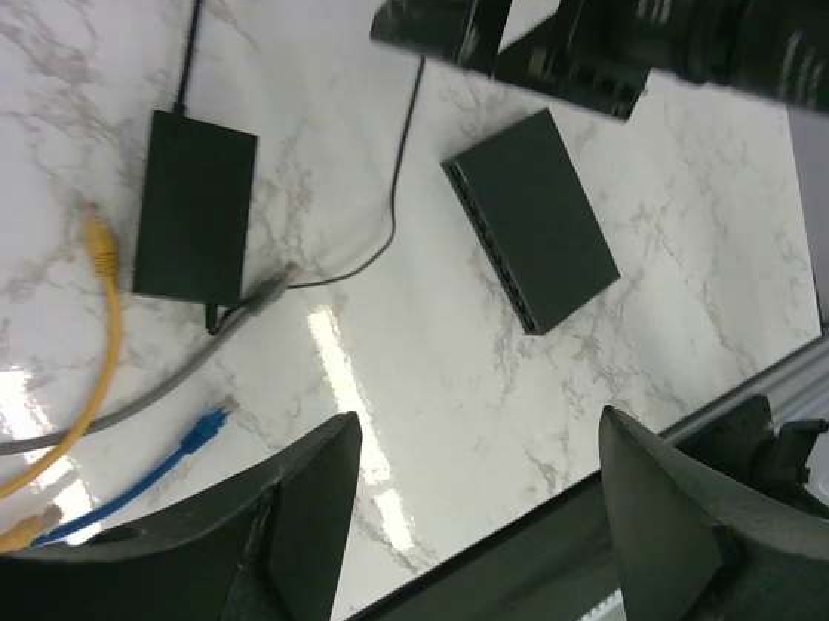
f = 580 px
What is the distance between the camera and the smaller black power brick at (199,174)?
=> 33.4 cm
how long the smaller black power brick at (199,174) in real life
=> 10.3 cm
